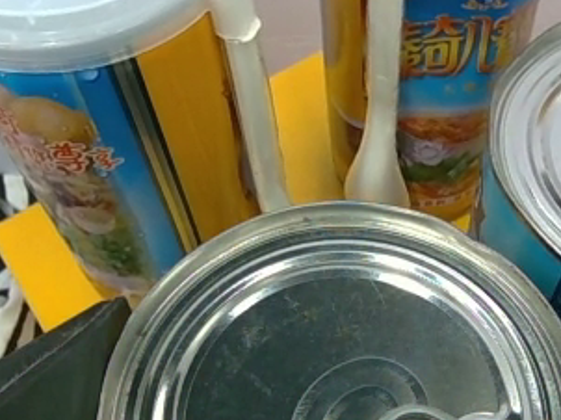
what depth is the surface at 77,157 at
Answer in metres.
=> 0.17 m.
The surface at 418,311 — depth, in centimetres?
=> 12 cm.
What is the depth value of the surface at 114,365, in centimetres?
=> 12 cm.
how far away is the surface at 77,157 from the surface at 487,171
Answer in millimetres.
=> 92 mm.
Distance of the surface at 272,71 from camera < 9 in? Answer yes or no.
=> No.
